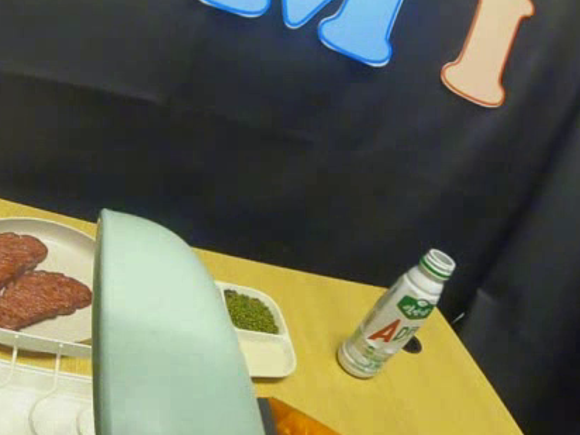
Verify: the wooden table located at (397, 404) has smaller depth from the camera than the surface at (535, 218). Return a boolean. True
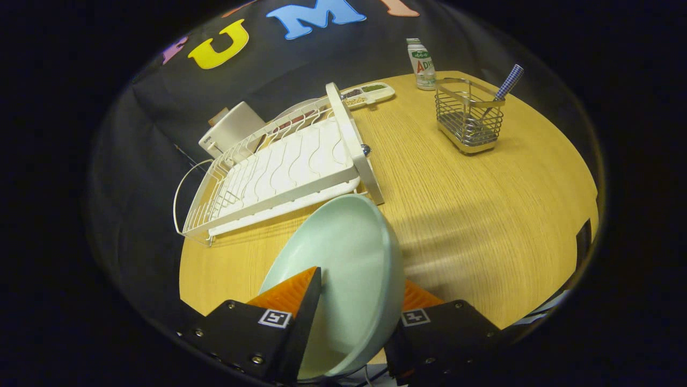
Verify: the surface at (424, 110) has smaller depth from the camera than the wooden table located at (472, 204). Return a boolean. False
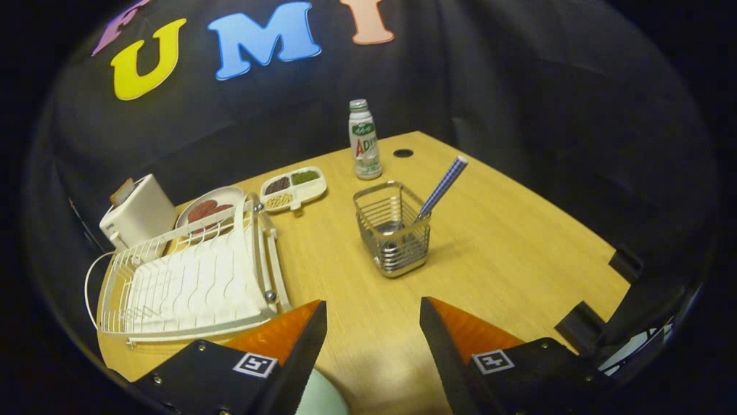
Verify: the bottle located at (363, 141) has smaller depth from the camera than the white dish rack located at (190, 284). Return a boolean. False
